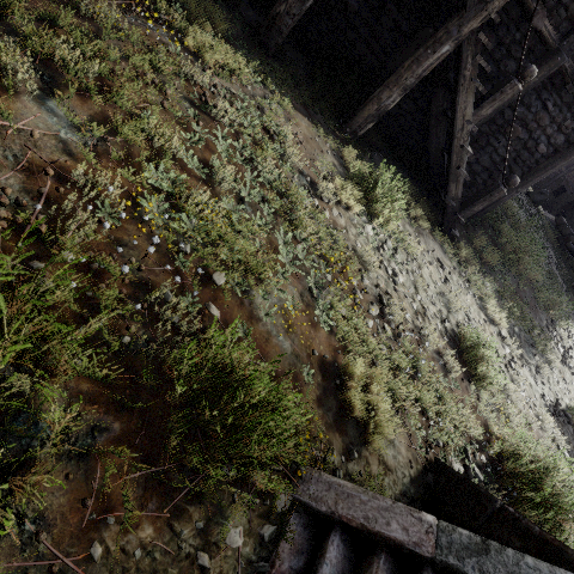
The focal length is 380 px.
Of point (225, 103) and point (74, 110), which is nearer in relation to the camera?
point (74, 110)

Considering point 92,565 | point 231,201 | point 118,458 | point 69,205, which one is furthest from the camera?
point 231,201

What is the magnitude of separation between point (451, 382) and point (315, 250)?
301cm

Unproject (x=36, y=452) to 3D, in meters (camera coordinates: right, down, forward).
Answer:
(-1.36, 0.90, 1.92)

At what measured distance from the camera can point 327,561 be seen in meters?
2.55

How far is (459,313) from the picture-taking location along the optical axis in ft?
26.3

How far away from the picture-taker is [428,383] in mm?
5171

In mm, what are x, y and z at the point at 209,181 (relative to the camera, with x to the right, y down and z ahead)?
(-864, -1149, 4263)

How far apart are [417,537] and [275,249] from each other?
3073 millimetres

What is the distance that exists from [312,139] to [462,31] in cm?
310

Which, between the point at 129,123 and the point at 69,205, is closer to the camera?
the point at 69,205

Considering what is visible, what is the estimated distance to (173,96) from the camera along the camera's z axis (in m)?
4.49

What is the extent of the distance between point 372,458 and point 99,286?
307 cm

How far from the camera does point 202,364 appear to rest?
2.75 m

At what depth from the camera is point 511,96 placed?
7.88 metres

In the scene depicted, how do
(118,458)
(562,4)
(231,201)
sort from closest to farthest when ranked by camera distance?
1. (118,458)
2. (231,201)
3. (562,4)

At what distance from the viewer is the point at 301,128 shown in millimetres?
6928

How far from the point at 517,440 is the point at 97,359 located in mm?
6732

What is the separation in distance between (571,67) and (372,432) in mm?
9938

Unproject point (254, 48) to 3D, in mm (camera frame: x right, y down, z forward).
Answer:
(-624, -4251, 7202)

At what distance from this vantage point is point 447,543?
2.65 meters

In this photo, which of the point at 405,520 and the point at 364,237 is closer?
the point at 405,520

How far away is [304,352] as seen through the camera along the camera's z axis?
12.9ft
